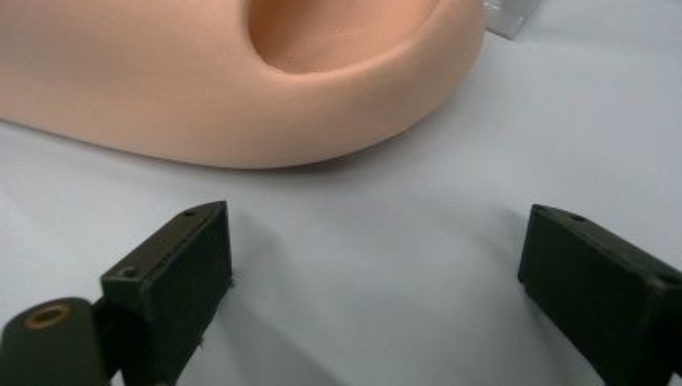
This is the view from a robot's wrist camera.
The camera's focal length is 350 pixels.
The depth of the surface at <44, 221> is 11.5 cm.
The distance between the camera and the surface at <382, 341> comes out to 9.8 cm.
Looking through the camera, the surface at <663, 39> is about 15.1 cm away.
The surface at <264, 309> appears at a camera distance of 10.2 cm.
